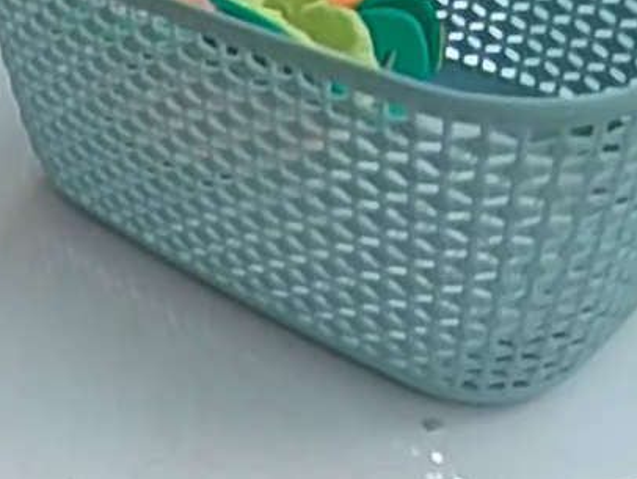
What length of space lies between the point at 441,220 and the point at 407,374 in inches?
1.87

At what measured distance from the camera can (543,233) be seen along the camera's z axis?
20.2 centimetres

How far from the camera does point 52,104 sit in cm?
25.4

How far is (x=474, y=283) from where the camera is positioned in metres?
0.211

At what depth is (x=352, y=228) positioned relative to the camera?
217mm

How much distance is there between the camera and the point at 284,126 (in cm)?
20.9

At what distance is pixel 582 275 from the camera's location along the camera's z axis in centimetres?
21.2

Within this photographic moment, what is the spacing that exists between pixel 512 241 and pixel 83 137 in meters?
0.101

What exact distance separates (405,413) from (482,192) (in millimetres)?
66

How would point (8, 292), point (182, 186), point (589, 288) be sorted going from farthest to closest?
point (8, 292) > point (182, 186) > point (589, 288)

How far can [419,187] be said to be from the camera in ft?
0.654

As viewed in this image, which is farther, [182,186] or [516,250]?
[182,186]

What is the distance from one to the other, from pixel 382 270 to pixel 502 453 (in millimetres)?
48

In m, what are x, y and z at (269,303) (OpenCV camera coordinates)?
(-0.011, 0.014, 0.250)

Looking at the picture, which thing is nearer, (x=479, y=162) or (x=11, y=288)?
(x=479, y=162)

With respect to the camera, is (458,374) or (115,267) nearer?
(458,374)

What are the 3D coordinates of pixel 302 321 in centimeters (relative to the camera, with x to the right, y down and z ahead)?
(-0.4, 1.7, 24.7)

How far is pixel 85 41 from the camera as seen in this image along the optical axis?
229 mm

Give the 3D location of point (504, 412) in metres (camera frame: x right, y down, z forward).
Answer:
(0.037, 0.035, 0.244)

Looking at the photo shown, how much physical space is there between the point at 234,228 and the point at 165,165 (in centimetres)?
2.0

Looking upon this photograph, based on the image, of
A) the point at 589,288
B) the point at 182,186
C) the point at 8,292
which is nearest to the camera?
the point at 589,288

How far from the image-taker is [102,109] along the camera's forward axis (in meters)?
0.241
